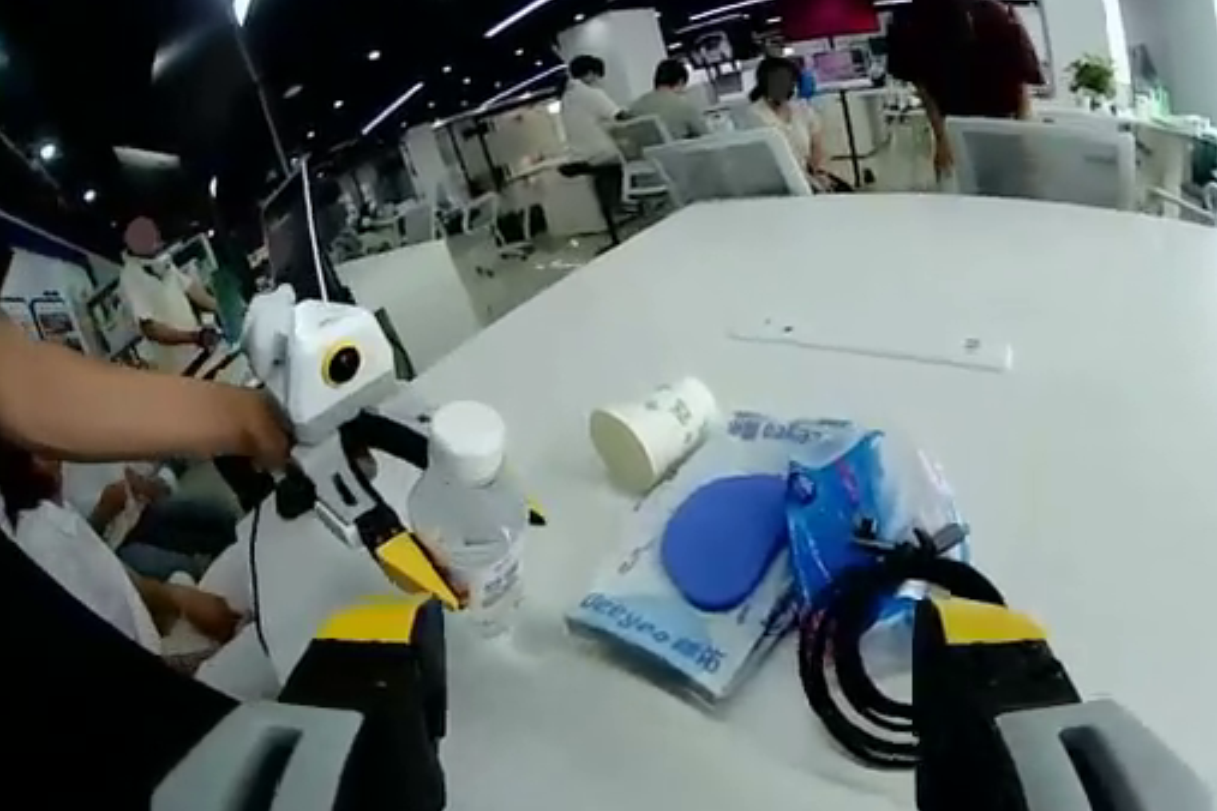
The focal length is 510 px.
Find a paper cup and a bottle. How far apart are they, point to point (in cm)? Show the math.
Paper cup: pixel (642, 440), depth ≈ 37.3 cm
Bottle: pixel (466, 507), depth ≈ 19.8 cm
Difference in the image plane ≈ 6.6 cm
Depth difference = 37.3 − 19.8 = 17.5 cm
Straight-line distance = √(difference in the image plane² + depth difference²) = √(6.6² + 17.5²) = 18.7 cm
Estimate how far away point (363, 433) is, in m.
0.262
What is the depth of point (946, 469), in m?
0.327
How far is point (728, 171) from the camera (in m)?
1.122
